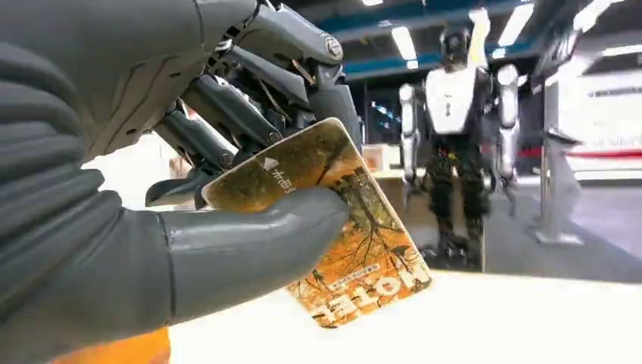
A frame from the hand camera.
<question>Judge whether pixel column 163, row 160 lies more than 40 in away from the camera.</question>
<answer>No.</answer>
